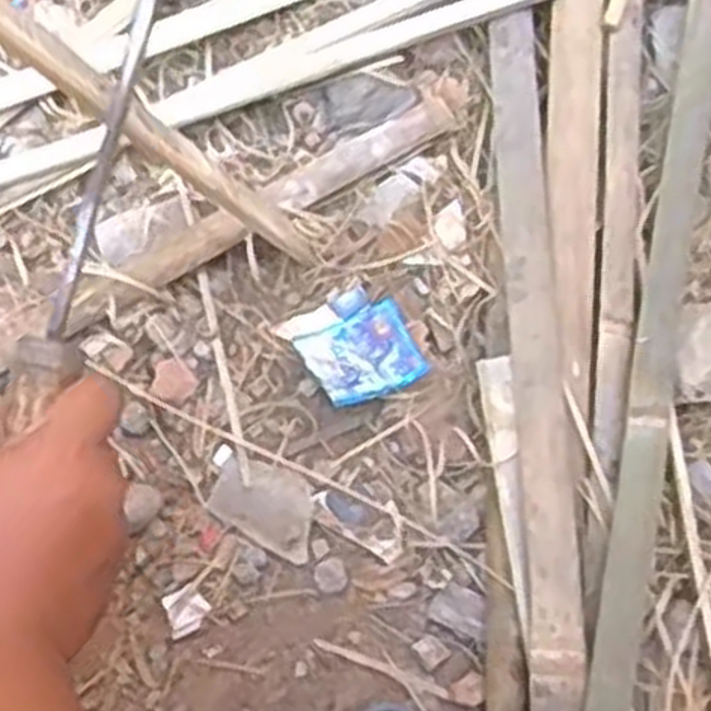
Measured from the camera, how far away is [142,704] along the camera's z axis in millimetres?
656

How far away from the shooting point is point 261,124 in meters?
0.760

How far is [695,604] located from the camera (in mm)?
656

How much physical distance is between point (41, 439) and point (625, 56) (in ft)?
1.614

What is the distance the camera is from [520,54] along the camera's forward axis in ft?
2.423

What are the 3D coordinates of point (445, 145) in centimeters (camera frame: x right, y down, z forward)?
(6.1, -14.3, 75.1)

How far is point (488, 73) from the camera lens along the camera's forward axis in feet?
2.460

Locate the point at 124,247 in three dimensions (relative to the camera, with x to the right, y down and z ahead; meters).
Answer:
(-0.155, -0.072, 0.727)

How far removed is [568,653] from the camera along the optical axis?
24.71 inches

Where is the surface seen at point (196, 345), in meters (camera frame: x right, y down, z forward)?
(-0.105, -0.006, 0.718)

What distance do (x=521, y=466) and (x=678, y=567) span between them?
0.111 metres

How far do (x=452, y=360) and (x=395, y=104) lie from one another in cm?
17.9

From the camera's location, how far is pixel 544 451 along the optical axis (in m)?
0.661

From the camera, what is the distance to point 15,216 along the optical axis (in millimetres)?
728

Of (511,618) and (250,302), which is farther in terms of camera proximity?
(250,302)

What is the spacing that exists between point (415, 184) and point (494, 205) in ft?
0.190

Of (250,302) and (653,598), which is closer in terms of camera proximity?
(653,598)

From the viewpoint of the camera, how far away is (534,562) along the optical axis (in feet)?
2.109

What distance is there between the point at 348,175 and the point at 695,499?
304 mm

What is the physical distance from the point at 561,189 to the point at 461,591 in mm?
268
